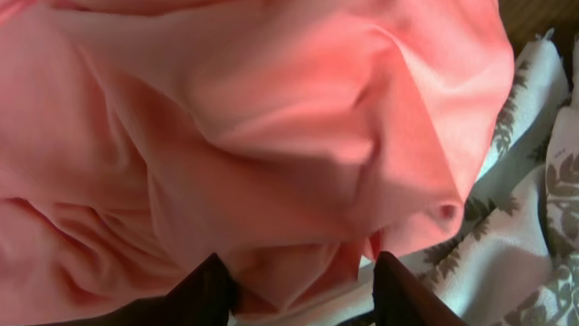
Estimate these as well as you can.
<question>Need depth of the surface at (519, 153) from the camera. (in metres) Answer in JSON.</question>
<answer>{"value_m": 0.143}</answer>
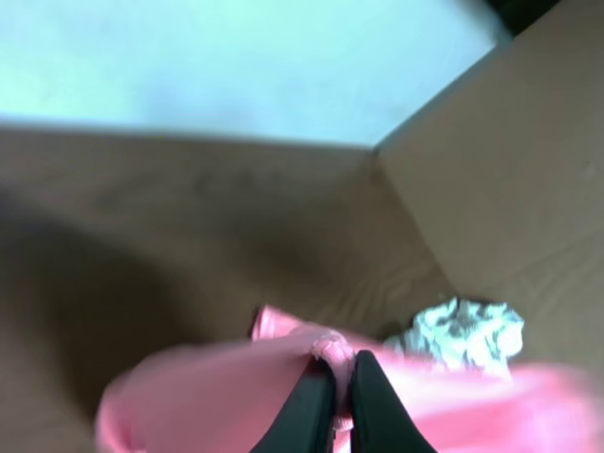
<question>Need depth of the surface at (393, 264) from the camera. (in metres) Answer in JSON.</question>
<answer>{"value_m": 0.806}</answer>
